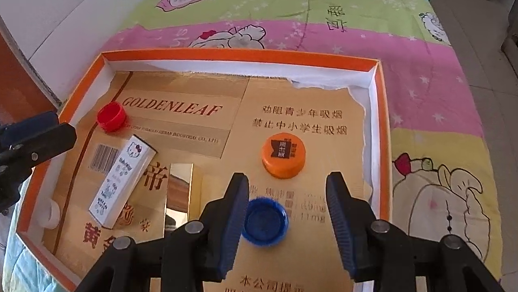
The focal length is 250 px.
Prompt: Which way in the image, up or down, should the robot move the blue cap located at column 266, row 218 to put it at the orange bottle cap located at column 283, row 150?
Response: up

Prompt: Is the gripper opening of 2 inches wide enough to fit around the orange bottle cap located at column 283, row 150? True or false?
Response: true

